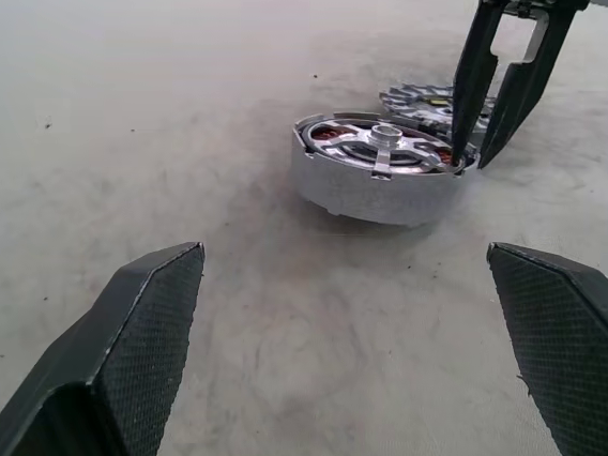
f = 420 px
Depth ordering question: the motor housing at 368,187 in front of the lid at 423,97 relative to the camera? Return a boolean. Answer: true
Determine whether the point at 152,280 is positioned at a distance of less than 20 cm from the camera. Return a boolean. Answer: true
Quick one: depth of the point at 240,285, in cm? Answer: Estimated at 17.6 cm.
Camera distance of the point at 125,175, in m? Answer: 0.227 m from the camera.
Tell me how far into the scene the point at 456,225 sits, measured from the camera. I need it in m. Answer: It's about 0.204 m away.
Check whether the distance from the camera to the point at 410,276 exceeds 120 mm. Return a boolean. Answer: true
